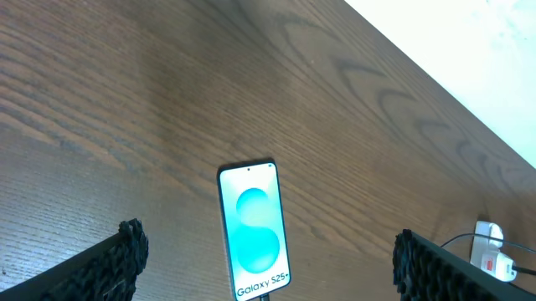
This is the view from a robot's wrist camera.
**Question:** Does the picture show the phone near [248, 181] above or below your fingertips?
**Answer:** above

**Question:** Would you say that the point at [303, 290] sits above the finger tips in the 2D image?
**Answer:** no

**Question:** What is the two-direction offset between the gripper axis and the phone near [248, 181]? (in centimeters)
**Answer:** 2.6 left / 10.2 down

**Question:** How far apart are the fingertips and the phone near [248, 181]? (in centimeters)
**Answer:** 22.9

